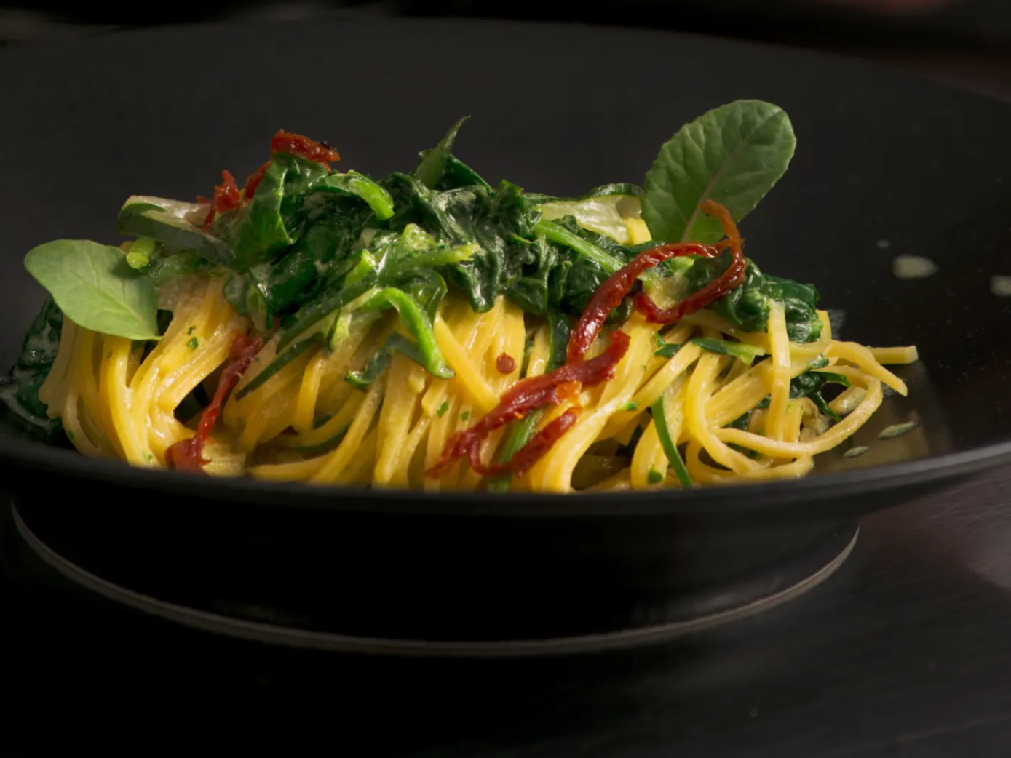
How far away from the viewer does the arugula leaf garnish at pixel (716,168) sit (cm)?
Answer: 67.2
Estimate depth: the yellow pasta nest at pixel (485,366). (in cm)
Answer: 65.9
What's the z-distance of pixel (656,414) from the camera (cm)?
Answer: 63.9
depth from camera for pixel (228,271)
(in cm)
Answer: 67.1
Checking: how far is pixel (164,332) from my camera right now (cm)?
Answer: 66.8
the depth at pixel (503,270) (cm)?
Answer: 66.6
